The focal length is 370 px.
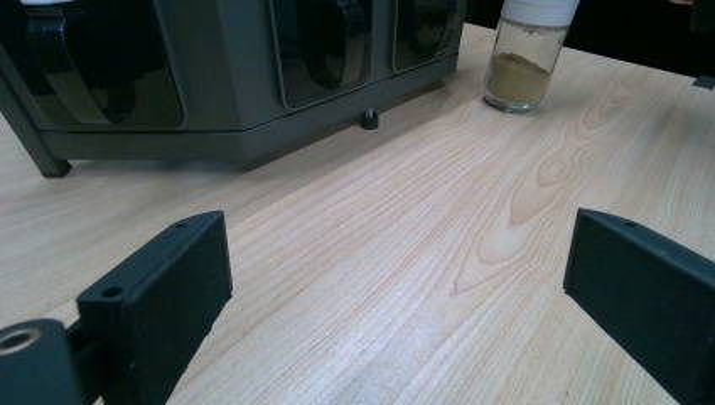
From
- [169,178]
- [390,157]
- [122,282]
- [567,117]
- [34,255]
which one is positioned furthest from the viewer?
[567,117]

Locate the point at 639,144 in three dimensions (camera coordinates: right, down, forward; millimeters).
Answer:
(262, -55, 338)

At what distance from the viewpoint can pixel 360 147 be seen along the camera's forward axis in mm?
298

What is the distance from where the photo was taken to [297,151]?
0.29 m

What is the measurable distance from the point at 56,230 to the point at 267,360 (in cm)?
15.1

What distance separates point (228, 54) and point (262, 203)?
0.294 feet

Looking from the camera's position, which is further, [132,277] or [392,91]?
[392,91]

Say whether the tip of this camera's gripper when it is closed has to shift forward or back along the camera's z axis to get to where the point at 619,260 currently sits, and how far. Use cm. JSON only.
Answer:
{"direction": "back", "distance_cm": 3.5}

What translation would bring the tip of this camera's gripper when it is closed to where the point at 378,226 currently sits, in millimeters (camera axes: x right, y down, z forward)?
(3, 7, 112)

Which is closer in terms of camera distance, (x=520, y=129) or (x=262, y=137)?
(x=262, y=137)

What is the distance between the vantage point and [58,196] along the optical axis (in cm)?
22.9

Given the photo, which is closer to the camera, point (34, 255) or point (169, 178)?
point (34, 255)

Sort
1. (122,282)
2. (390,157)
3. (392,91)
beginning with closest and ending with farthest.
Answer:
(122,282), (390,157), (392,91)

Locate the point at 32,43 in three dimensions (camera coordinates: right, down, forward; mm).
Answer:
(-145, -71, 163)

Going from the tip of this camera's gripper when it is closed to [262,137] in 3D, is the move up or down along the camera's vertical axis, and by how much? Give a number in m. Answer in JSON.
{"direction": "up", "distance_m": 0.051}

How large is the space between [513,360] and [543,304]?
4.1 centimetres

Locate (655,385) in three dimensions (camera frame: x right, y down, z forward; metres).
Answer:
(0.128, 0.079, 0.157)

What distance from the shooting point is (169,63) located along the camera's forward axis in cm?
19.5

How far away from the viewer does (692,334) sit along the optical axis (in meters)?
0.07

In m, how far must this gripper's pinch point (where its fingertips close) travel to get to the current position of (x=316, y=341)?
0.08

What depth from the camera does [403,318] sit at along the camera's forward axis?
176 millimetres

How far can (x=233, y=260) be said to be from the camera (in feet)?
0.65

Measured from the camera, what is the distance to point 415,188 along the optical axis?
0.26 metres

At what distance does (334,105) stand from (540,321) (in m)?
0.20

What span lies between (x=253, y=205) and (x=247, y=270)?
55 millimetres

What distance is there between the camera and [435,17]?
0.32 meters

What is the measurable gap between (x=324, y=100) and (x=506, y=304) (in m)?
0.18
